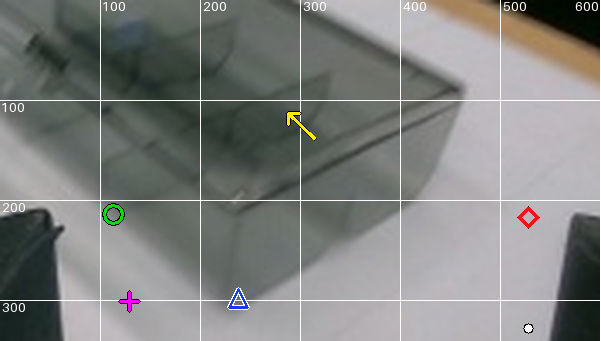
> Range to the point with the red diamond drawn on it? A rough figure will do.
The distance from the camera to the point with the red diamond drawn on it is 31 cm.
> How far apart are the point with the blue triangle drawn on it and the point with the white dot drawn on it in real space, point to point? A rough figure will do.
Straight-line distance, the point with the blue triangle drawn on it to the point with the white dot drawn on it: 10 cm.
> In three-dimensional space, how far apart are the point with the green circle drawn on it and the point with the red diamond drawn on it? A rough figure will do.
Straight-line distance, the point with the green circle drawn on it to the point with the red diamond drawn on it: 17 cm.
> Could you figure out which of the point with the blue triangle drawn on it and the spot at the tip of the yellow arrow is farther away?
As for the point with the blue triangle drawn on it and the spot at the tip of the yellow arrow, the farther away is the spot at the tip of the yellow arrow.
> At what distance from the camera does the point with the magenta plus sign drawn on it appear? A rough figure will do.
The range from the camera to the point with the magenta plus sign drawn on it is 23 cm.
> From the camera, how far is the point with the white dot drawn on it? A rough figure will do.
In camera coordinates, the point with the white dot drawn on it has a depth of 26 cm.
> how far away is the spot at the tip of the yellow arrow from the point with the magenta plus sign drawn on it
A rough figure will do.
The point with the magenta plus sign drawn on it and the spot at the tip of the yellow arrow are 12 cm apart.
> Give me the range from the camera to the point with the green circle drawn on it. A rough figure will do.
The point with the green circle drawn on it is at a depth of 26 cm.
